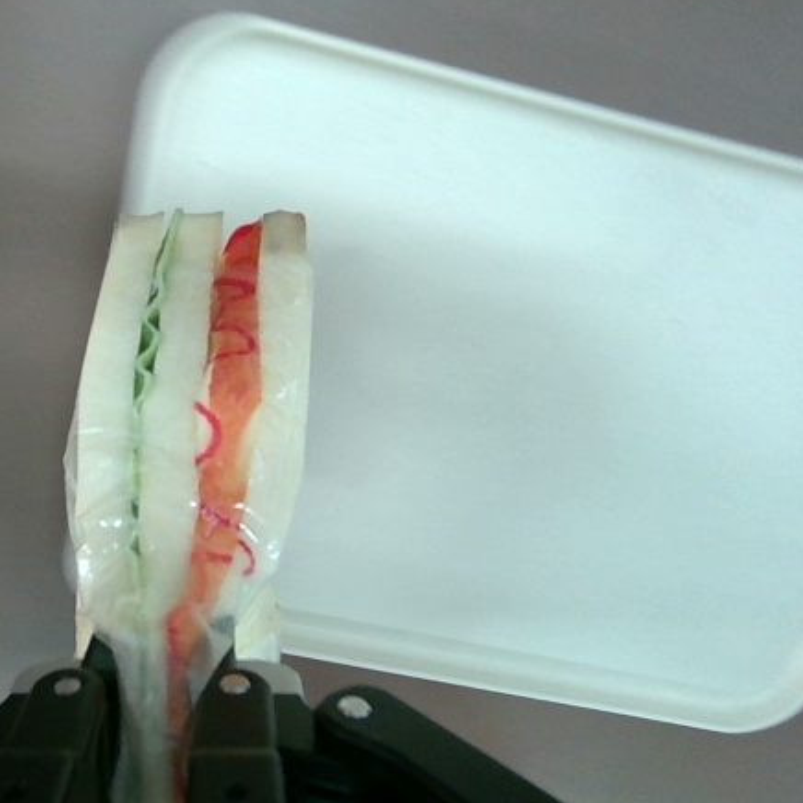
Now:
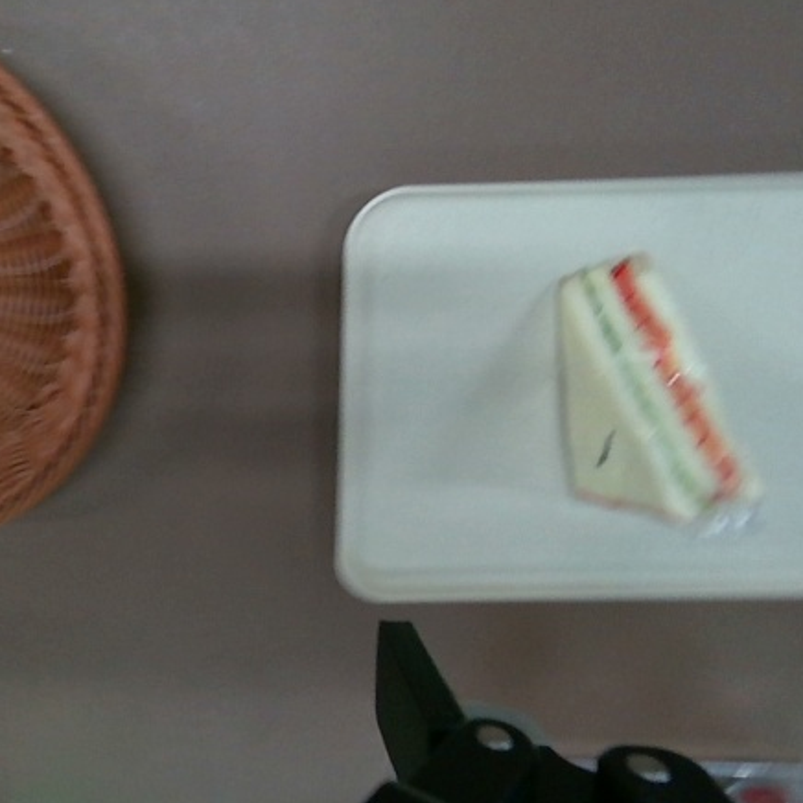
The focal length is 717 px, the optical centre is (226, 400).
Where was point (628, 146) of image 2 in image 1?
[602, 57]
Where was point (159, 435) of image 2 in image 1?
out of view
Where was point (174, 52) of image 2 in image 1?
out of view
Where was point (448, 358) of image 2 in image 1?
hidden
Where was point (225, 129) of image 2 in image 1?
out of view
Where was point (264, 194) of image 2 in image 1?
out of view
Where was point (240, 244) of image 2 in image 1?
out of view
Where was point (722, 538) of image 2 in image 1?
[572, 633]
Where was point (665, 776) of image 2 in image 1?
on the gripper
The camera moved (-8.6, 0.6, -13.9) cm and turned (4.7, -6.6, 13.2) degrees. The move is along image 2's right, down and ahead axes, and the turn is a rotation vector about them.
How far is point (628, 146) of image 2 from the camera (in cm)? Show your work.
In image 1: (602, 57)
Lens distortion: small
Without the rotation = (602, 57) rotated by (-4.7, 6.6, -13.2) degrees = (609, 21)
Parallax in y = 21 - 146 = -125 px
Pixels from centre = 21 - 400 = -379 px
Depth = (focal length * move down - pixels from centre * move ahead) / parallax = (717 * 0.6 - (-379) * (-13.9)) / (-125) = (430.2 - 5268.1) / (-125) = -4837.9 / (-125) = 38.7 cm
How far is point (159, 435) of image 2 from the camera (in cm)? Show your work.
In image 1: out of view, so can't triangulate
Estimated depth ~ 45.1 cm
